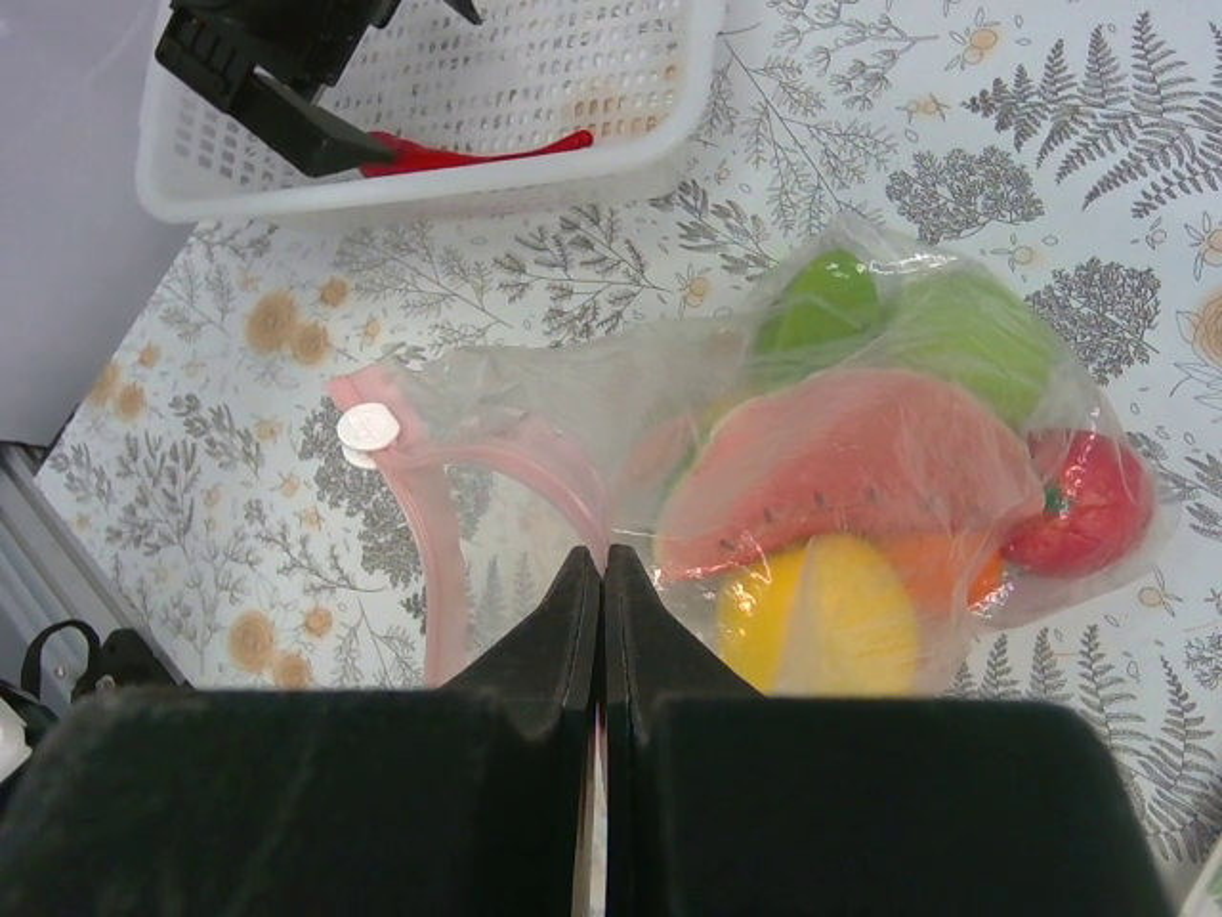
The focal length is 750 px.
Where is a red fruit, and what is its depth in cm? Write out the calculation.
Location: (1079, 505)
Edges: (1067, 575), (1101, 434)
Size in the image = √((1101 - 1067)² + (575 - 434)²) = 145 px
Real size ≈ 5.8 cm
Distance = focal length × real size / size in the image = 750 × 5.8 / 145 = 30.0 cm
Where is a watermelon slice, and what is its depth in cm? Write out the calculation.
Location: (860, 469)
Edges: (829, 372), (851, 533)
Size in the image = √((851 - 829)² + (533 - 372)²) = 162 px
Real size ≈ 6.4 cm
Distance = focal length × real size / size in the image = 750 × 6.4 / 162 = 29.6 cm
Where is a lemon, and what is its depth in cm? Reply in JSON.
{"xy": [839, 610], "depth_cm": 27.1}
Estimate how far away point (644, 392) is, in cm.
41.4
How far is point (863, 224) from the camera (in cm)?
39.7
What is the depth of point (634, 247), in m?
0.440
